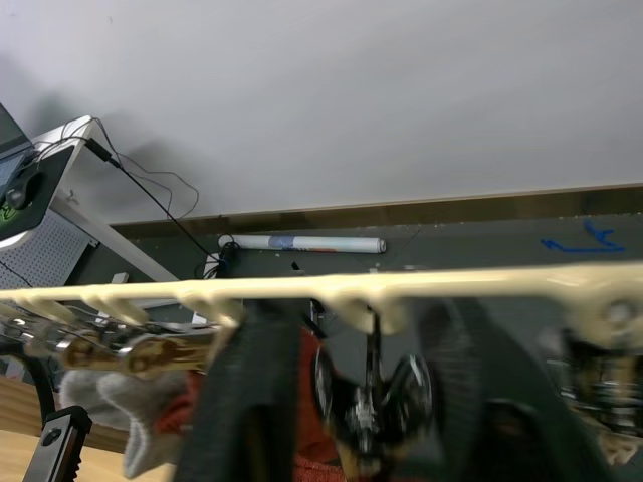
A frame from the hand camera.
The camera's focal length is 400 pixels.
The camera sees pixel [129, 18] at a depth of 86.2 centimeters.
The camera sees pixel [407, 400] at a depth of 7.9 centimeters.
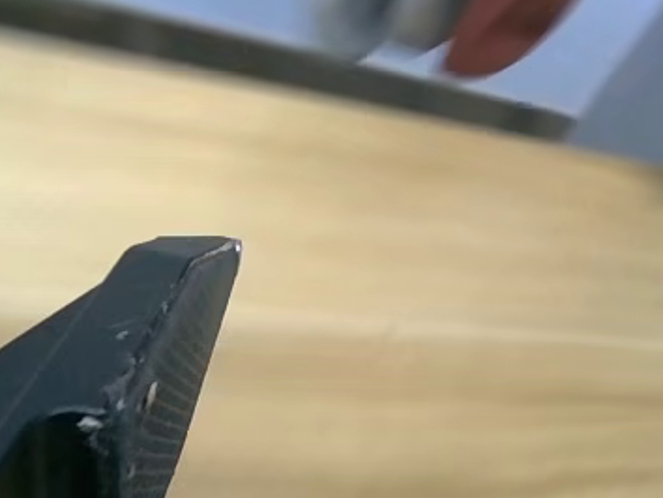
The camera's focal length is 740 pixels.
The camera sees pixel [613, 182] at a depth of 34.0 centimeters.
The camera sees pixel [397, 399] at a depth of 24.0 centimeters.
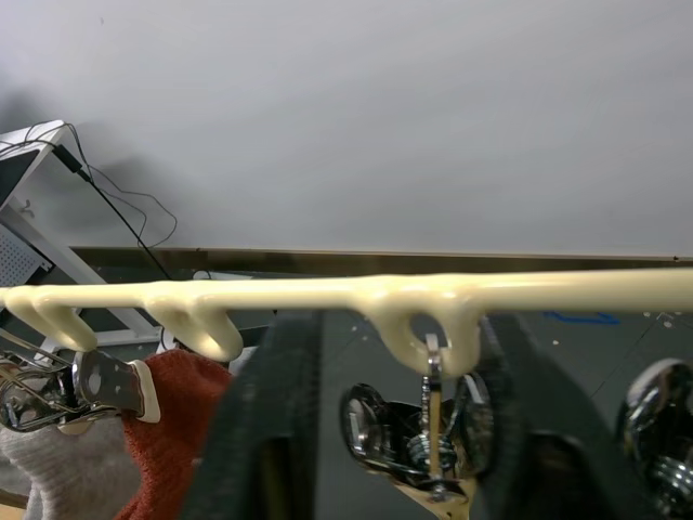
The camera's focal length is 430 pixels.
The camera sees pixel [348, 30] at a depth of 75.3 centimeters.
The camera sees pixel [380, 294] at a depth of 7.6 centimeters.
